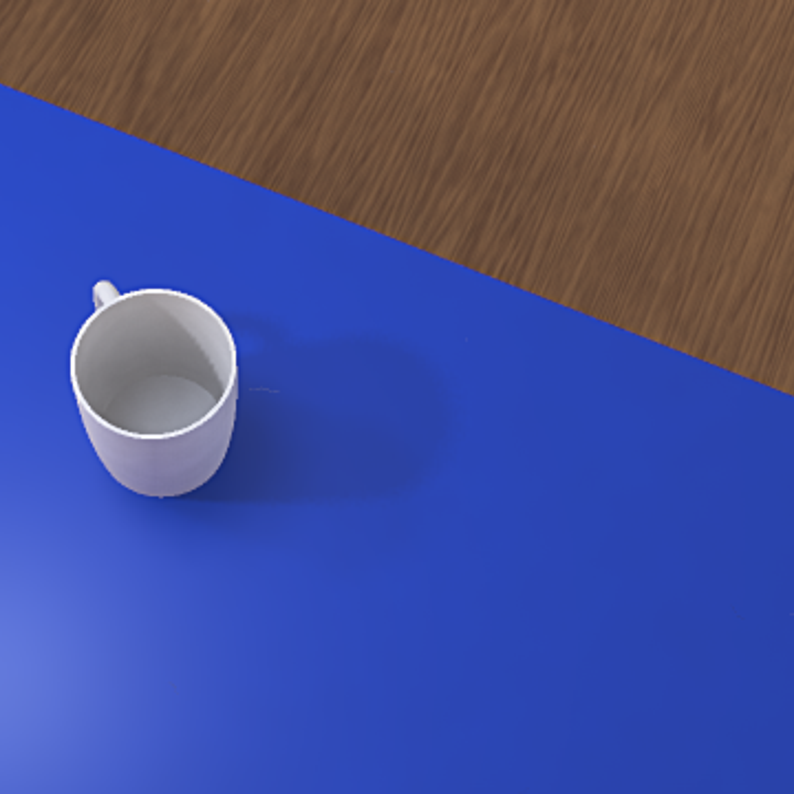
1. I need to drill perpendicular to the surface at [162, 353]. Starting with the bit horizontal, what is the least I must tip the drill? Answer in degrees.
Approx. 5°
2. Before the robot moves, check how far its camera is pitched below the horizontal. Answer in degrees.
Approx. 65°
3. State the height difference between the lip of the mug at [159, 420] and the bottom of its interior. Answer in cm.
Approx. 9 cm
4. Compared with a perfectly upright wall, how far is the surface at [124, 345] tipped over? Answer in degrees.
Approx. 3°
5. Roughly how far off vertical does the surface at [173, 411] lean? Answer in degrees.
Approx. 90°
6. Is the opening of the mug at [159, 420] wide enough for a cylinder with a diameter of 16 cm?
No
